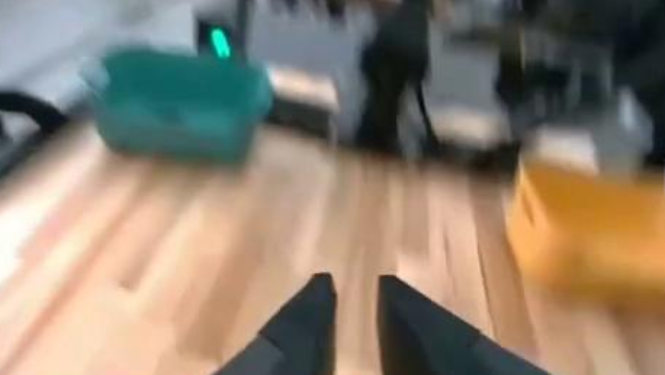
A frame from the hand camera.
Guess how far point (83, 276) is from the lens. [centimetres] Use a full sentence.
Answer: From where the picture was taken, point (83, 276) is about 38.8 cm away.
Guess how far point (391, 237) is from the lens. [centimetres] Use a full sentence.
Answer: From where the picture was taken, point (391, 237) is about 51.6 cm away.
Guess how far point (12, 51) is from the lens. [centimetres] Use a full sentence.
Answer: From where the picture was taken, point (12, 51) is about 263.4 cm away.
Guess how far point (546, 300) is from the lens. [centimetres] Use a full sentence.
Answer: From where the picture was taken, point (546, 300) is about 47.9 cm away.
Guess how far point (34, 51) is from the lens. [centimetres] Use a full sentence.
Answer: From where the picture was taken, point (34, 51) is about 268.6 cm away.
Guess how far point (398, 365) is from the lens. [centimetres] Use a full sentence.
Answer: From where the picture was taken, point (398, 365) is about 8.2 cm away.
